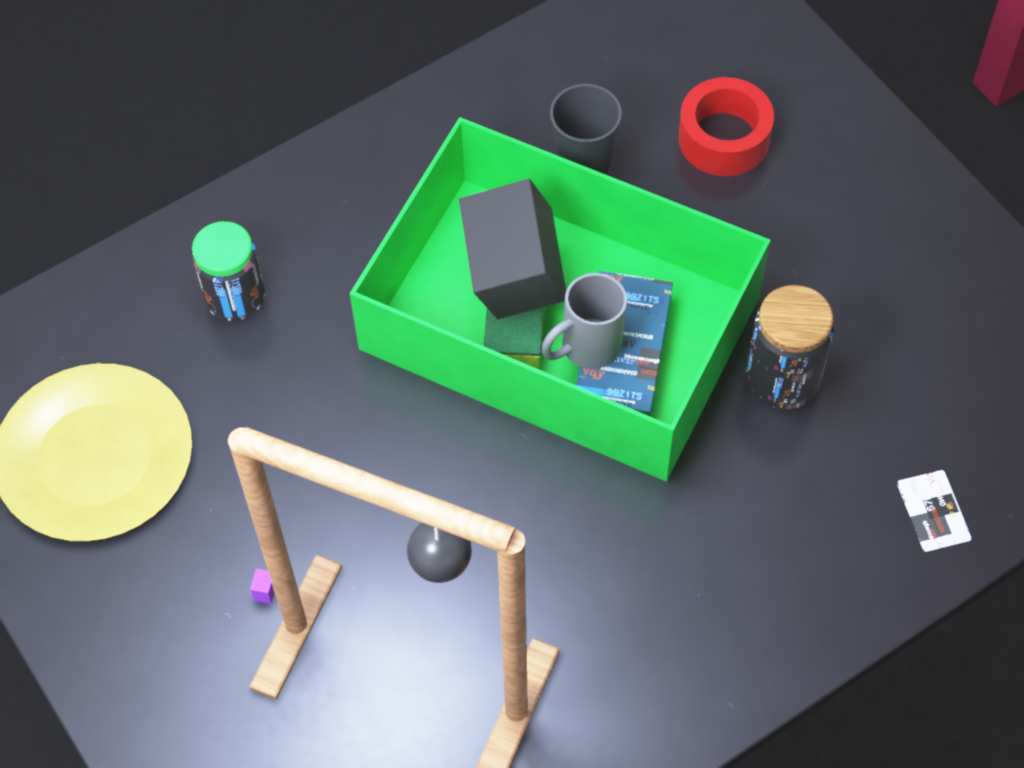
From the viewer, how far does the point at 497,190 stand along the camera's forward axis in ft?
6.965

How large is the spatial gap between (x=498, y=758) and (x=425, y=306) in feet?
1.782

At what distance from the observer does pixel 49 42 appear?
130.92 inches

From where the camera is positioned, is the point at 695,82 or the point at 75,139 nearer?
the point at 695,82

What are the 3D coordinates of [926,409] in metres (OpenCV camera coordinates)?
(0.459, 0.028, 2.157)

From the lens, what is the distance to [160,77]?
328.6 cm

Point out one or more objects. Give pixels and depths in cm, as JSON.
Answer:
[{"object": "card", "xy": [934, 511], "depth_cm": 209.6}, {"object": "jar", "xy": [228, 271], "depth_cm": 213.3}]

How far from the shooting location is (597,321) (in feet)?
7.102

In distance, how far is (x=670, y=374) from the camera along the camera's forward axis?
7.149ft

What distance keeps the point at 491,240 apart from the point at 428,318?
0.156 m

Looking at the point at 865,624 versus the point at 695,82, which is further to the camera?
the point at 695,82

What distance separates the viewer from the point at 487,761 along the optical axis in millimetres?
1957

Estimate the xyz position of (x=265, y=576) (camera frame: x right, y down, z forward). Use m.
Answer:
(-0.258, 0.201, 2.038)

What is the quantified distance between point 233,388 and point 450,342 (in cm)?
26.9

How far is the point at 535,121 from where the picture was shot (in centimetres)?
235.4

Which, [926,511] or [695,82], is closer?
[926,511]

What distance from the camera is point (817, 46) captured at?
7.883 ft

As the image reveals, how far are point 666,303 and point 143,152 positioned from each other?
1.326 metres
